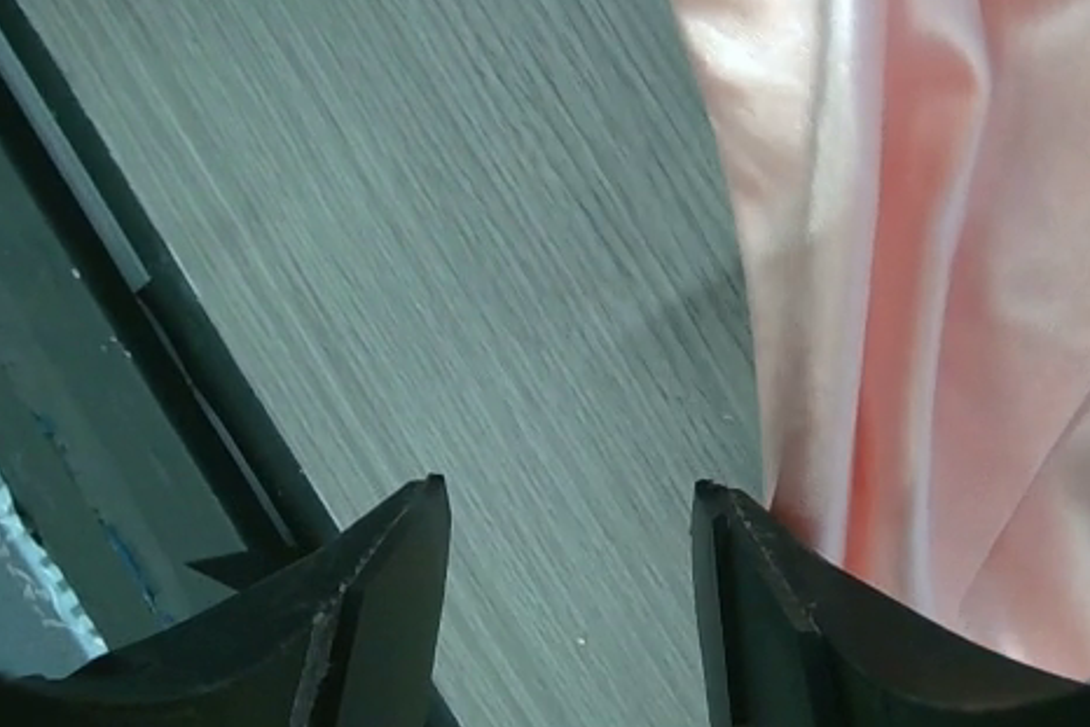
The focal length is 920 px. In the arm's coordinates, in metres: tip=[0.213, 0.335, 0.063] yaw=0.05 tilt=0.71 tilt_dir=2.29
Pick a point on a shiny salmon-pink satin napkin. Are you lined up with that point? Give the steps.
Shiny salmon-pink satin napkin: pixel (1013, 71)
Where the gripper would land if it went straight down: (683, 417)
Gap right in the picture: about 0.053 m
Gap up in the picture: about 0.067 m
Picture right, in the arm's axes = (cos(yaw), sin(yaw)) = (cos(0.05), sin(0.05)) = (0.999, 0.050)
Picture up, in the arm's axes = (-sin(yaw), cos(yaw)) = (-0.050, 0.999)
Move = gap right * picture right + gap up * picture up = 0.053 * (0.999, 0.050) + 0.067 * (-0.050, 0.999) = (0.050, 0.070) m
Target = tip + move = (0.213, 0.335) + (0.050, 0.070) = (0.263, 0.405) m
Distance to move = sqrt(0.050^2 + 0.070^2) = 0.086 m
Lined up (within 0.02 m)? 0.086 >= 0.02, so no
